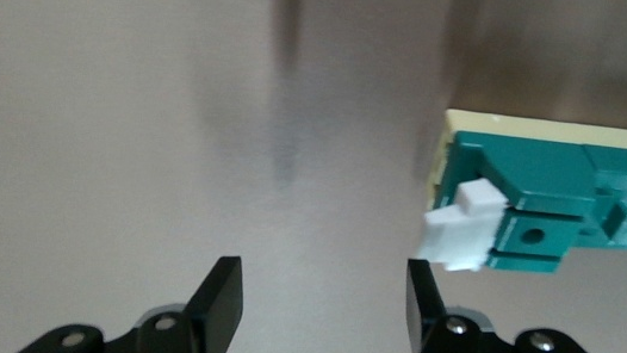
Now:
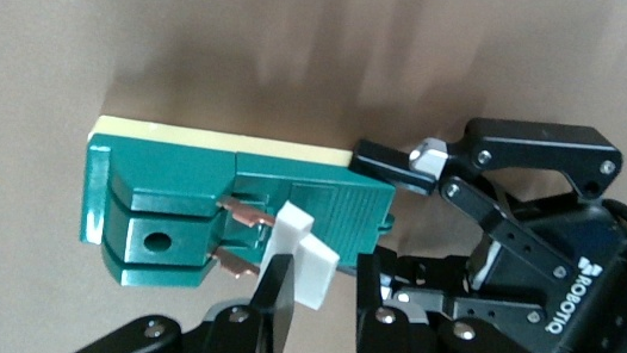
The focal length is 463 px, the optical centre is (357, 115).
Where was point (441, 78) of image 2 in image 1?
out of view
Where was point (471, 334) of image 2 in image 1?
on the gripper
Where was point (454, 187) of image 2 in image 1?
out of view
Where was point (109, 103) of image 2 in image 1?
[454, 97]
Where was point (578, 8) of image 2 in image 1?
out of view
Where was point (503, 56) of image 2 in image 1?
out of view
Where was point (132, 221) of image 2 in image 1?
[515, 219]
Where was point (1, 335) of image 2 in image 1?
[333, 283]
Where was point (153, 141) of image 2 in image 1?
[505, 136]
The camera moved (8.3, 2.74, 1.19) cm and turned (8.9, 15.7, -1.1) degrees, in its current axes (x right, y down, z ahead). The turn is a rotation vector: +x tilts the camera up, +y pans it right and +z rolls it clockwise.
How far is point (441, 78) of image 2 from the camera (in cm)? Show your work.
Match in image 1: out of view, so can't triangulate
Depth by eye ≈ 20.6 cm
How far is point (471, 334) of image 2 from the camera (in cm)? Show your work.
Match in image 1: it moves with the camera, so can't triangulate
Depth by eye ≈ 10.7 cm
